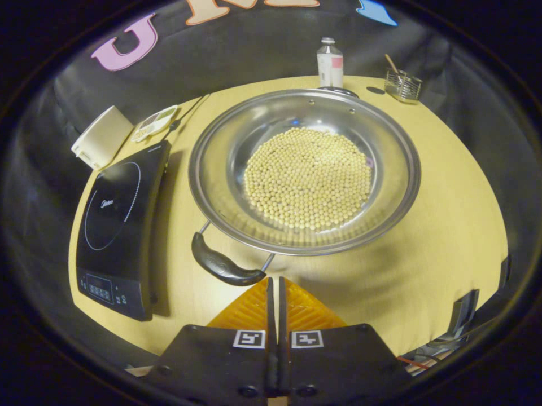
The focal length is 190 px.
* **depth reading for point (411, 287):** 14.7cm
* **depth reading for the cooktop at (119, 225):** 21.4cm
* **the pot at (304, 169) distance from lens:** 23.4cm
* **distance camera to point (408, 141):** 15.7cm
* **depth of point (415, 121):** 28.0cm
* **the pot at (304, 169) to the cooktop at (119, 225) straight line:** 30.2cm
